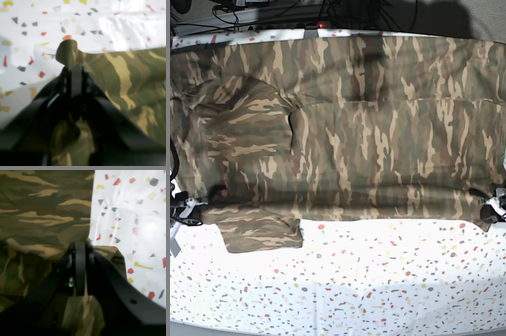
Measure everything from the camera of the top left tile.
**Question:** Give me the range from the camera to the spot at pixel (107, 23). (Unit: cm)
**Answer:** About 20.1 centimeters from the camera.

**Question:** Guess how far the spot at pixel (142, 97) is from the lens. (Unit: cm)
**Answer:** It's roughly 19.8 centimeters from the lens.

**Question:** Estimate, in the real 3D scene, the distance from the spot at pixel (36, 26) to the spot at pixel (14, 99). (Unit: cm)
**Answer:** Estimated: 10.3 centimeters.

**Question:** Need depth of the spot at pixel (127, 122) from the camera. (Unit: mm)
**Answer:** Its depth is about 67 millimeters.

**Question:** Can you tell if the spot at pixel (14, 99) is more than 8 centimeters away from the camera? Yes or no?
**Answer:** yes

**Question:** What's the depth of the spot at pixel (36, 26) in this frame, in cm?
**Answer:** Roughly 16.8 centimeters from the viewpoint.

